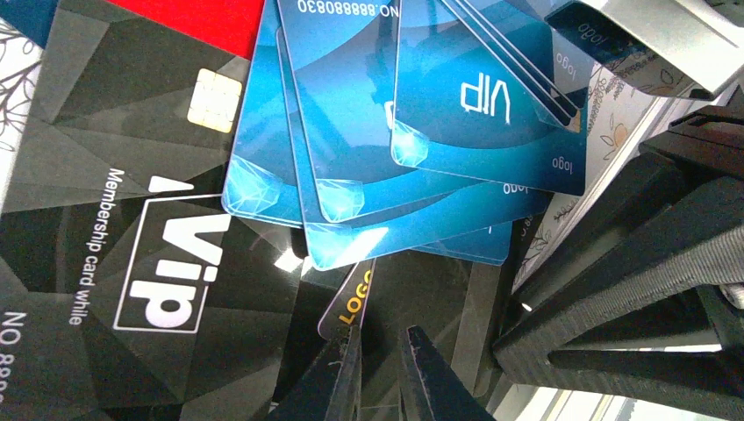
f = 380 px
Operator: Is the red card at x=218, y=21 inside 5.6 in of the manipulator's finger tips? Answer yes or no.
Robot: yes
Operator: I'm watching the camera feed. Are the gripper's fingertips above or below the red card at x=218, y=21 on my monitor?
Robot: below
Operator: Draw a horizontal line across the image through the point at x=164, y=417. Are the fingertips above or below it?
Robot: above
